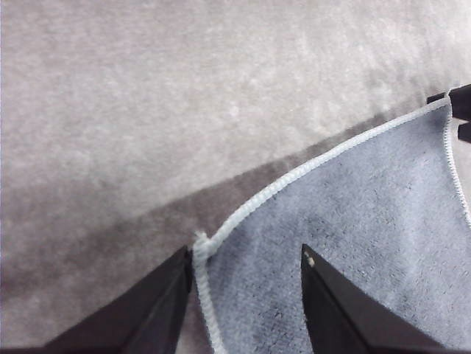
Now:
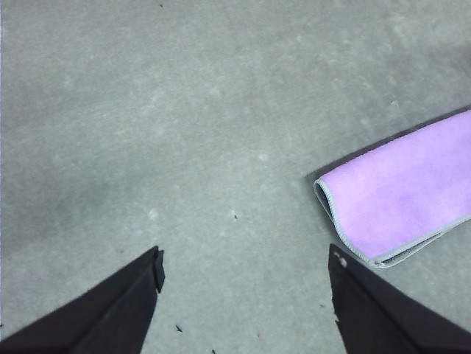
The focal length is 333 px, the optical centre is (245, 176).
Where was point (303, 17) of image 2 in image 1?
[244, 63]
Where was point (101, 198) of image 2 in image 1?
out of view
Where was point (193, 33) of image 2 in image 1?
out of view
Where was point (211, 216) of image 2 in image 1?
out of view
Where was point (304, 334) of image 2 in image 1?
out of view
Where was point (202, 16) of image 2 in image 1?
out of view
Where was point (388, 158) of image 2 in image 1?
out of view
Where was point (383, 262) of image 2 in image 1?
out of view
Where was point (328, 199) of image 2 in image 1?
out of view
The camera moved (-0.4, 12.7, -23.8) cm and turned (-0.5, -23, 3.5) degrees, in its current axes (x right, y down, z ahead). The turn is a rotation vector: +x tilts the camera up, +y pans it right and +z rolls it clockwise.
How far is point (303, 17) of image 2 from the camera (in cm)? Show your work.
Match in image 1: (244, 63)
Lens distortion: small
Without the rotation = (244, 63) rotated by (0.5, 23, -3.5) degrees = (377, 46)
Parallax in x = 377 - 303 = 74 px
Pixels from centre = 377 - 245 = 132 px
Depth = (focal length * move right - pixels from centre * move ahead) / parallax = (333 * (-0.4) - 132 * (-23.8)) / 74 = (-133.2 - (-3141.6)) / 74 = 3008.4 / 74 = 40.7 cm
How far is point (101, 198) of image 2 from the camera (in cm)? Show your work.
Match in image 1: out of view, so can't triangulate
Depth by eye ≈ 32.1 cm
